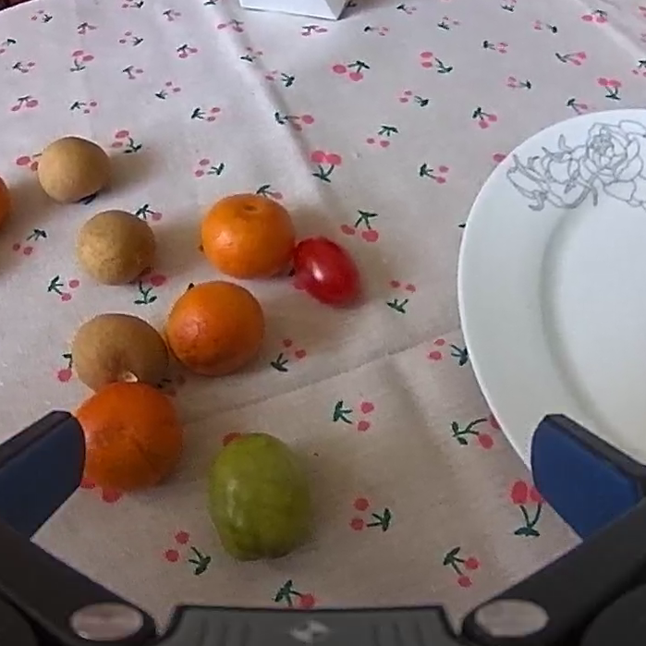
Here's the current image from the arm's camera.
The way the cherry-print cloth at (479, 34) must go, vertically in the frame, to land at the tan fruit at (114, 242) is down.
The side of the image the orange at (129, 421) must move toward to reach the cherry-print cloth at (479, 34) is the right.
Carrying the tan fruit at (114, 242) to the cherry-print cloth at (479, 34) means a horizontal move to the right in the frame.
depth from camera, the tan fruit at (114, 242) vs the cherry-print cloth at (479, 34): closer
the depth move for the orange at (129, 421) to reach the cherry-print cloth at (479, 34), relative to the camera, is farther
Vertical direction in the photo, the cherry-print cloth at (479, 34) to the orange at (129, 421): down.
